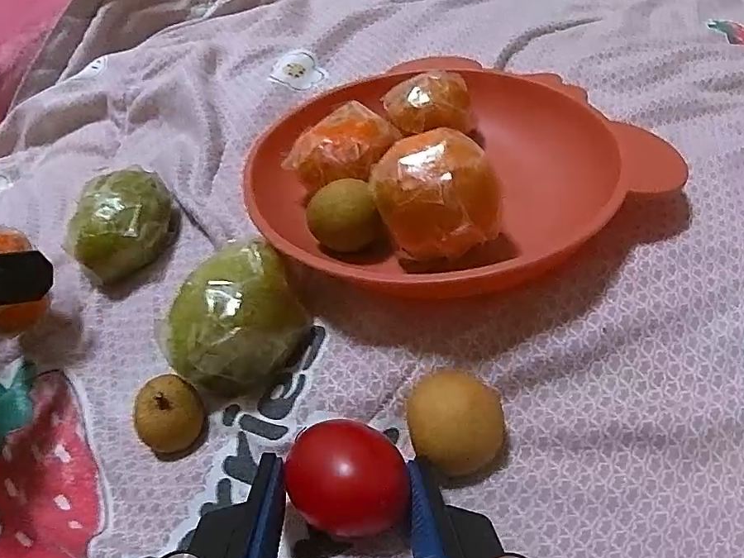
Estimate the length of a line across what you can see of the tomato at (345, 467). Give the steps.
Physical size ≈ 2.7 cm
Edges: (342, 419), (351, 537)
Size in the image = √((351 − 342)² + (537 − 419)²) = 118 px
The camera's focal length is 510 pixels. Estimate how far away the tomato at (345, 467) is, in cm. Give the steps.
Depth = focal length × physical size ÷ size in the image = 510 × 2.7 ÷ 118 = 11.7 cm
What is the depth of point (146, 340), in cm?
18.1
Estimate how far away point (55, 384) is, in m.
0.180
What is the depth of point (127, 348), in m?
0.180
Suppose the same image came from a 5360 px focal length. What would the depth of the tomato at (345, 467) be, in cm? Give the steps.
Depth = focal length × physical size ÷ size in the image = 5360 × 2.7 ÷ 118 = 122.6 cm
